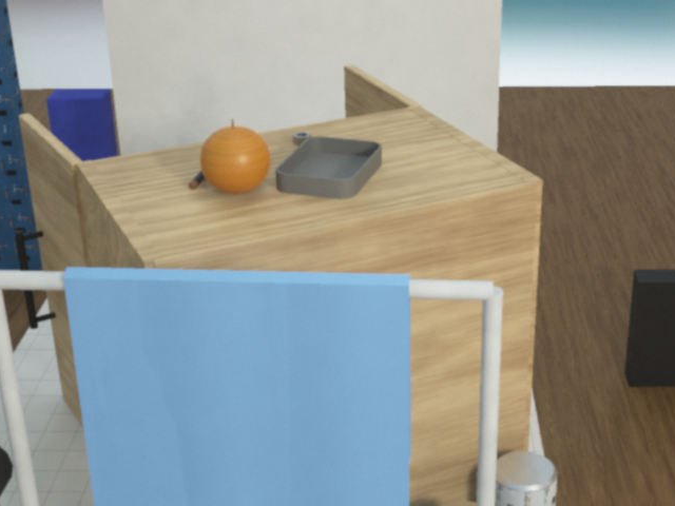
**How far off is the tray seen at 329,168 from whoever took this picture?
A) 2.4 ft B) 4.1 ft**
B)

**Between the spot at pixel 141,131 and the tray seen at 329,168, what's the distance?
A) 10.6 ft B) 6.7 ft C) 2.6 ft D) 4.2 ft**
D)

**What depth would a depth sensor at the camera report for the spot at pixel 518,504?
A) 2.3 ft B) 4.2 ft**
B)

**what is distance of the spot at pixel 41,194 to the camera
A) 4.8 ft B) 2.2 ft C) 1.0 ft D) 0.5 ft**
A)

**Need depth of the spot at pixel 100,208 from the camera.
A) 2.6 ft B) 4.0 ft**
B)

